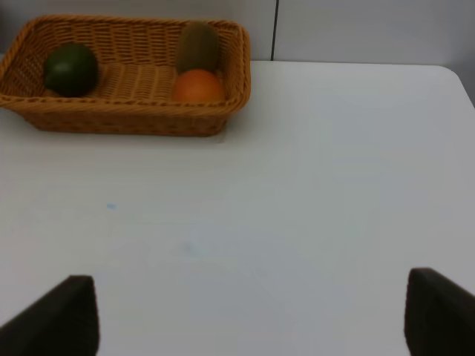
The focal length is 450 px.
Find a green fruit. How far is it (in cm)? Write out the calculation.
Location: (70, 68)
Endpoints: (43, 70), (98, 70)
Size in pixels = 98 − 43 = 55 px
Real size ≈ 6.7 cm
Distance from the camera = focal length × real size / size in pixels = 450 × 6.7 / 55 = 54.8 cm
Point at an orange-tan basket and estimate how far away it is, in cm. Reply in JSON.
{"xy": [127, 119], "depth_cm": 53.4}
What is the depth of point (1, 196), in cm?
48.5
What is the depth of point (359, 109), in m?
0.62
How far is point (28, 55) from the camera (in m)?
0.59
